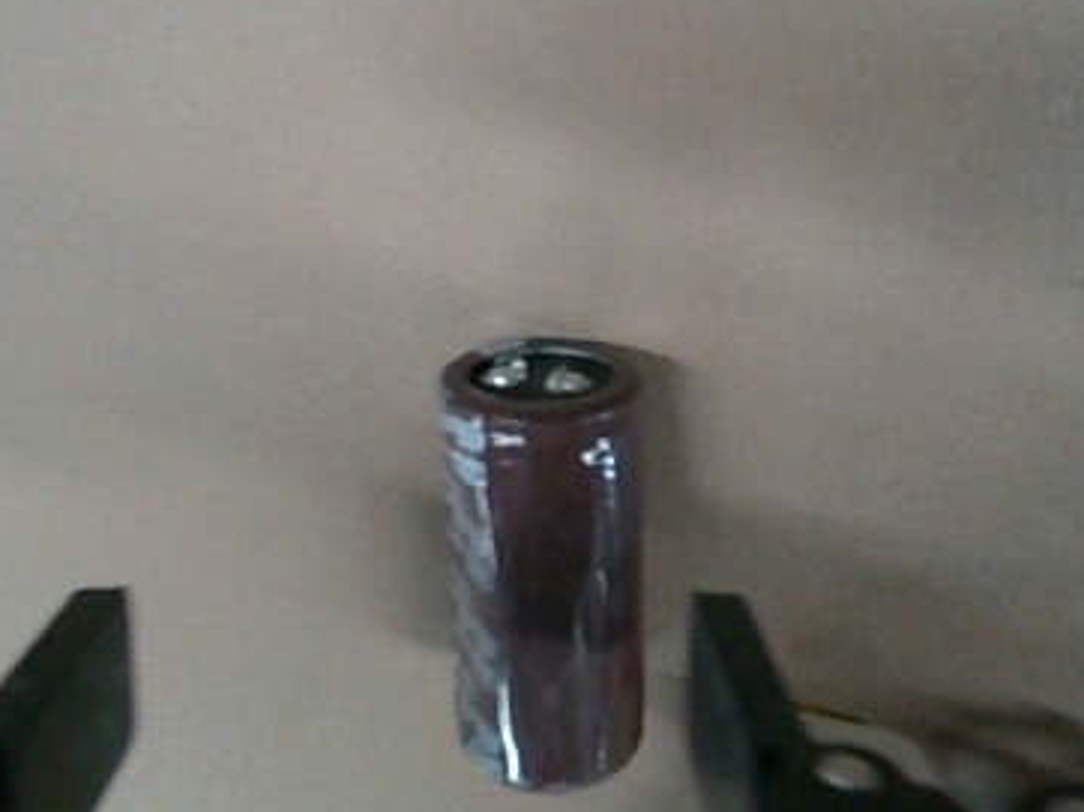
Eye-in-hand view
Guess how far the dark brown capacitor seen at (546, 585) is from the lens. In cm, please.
Roughly 16 cm from the viewpoint.
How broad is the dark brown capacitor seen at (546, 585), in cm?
Close to 3 cm.
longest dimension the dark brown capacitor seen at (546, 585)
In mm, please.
close to 65 mm
